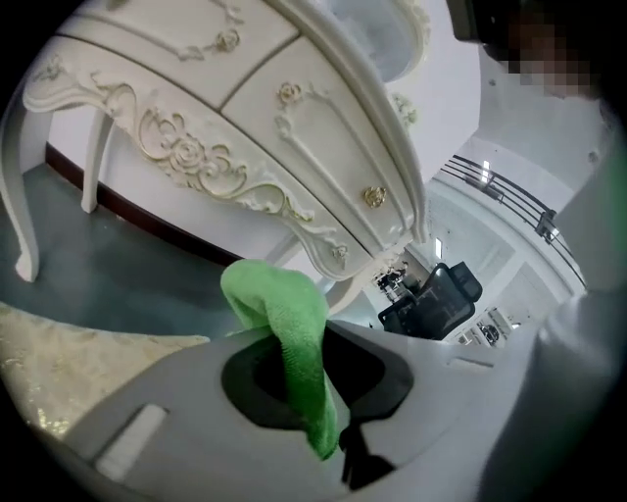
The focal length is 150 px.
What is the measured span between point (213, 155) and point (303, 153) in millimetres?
100

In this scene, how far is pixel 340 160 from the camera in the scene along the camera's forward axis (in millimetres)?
173

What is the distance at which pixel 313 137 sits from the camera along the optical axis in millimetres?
148

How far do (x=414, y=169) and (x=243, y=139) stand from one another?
240 millimetres

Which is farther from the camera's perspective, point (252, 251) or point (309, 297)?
point (252, 251)

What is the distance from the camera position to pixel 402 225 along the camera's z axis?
275mm

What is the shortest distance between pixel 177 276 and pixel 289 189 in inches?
26.33

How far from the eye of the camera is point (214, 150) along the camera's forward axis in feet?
0.39

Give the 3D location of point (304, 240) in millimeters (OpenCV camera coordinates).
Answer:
(-15, -12, 238)

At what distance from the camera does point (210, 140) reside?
0.368 ft

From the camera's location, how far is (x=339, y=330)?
0.267ft

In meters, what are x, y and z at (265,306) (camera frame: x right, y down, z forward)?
(-0.029, 0.035, 0.083)

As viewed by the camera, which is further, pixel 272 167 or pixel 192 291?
pixel 192 291

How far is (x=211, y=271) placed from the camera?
2.158 ft

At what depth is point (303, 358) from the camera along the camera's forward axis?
7.6 cm

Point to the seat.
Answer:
(69, 363)

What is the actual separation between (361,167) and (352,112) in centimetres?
7.2

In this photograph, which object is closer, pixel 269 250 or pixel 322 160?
pixel 322 160
